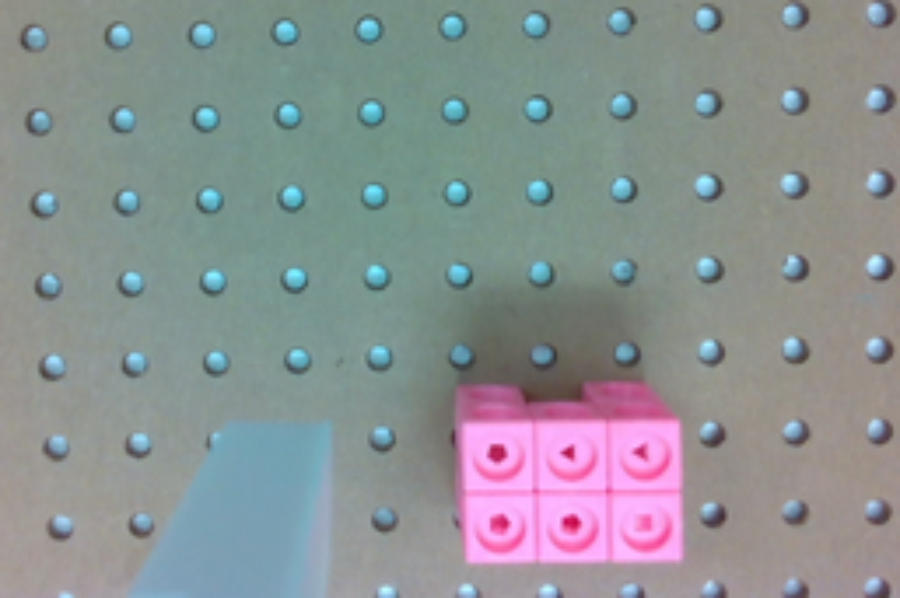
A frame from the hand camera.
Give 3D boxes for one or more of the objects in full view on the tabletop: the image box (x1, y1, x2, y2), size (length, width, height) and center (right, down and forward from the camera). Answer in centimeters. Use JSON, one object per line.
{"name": "pink toy block", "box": [585, 381, 683, 493], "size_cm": [2.2, 2.1, 3.9], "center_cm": [5.1, 3.6, 32.1]}
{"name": "pink toy block", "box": [455, 385, 532, 493], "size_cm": [2.1, 2.0, 3.9], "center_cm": [1.1, 3.7, 31.9]}

